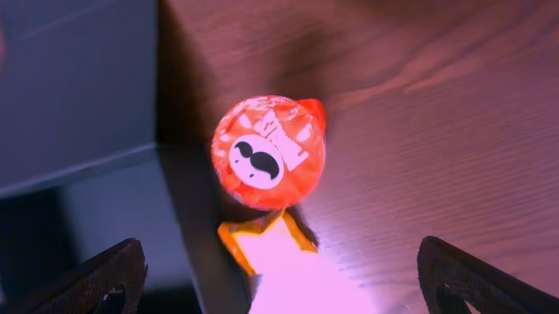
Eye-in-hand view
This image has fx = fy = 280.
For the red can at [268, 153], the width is 72 mm.
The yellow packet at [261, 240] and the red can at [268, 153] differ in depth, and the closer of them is the red can.
